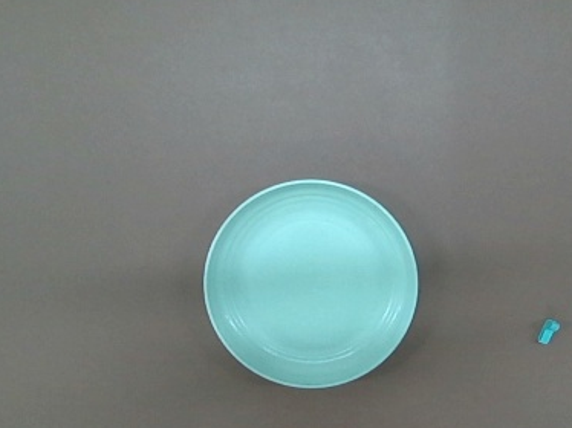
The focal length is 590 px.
In reality, the green plate at <311, 274> is 7.8 inches wide.
From the viewpoint of this photo, the green plate at <311, 274> is 22.5 inches away.
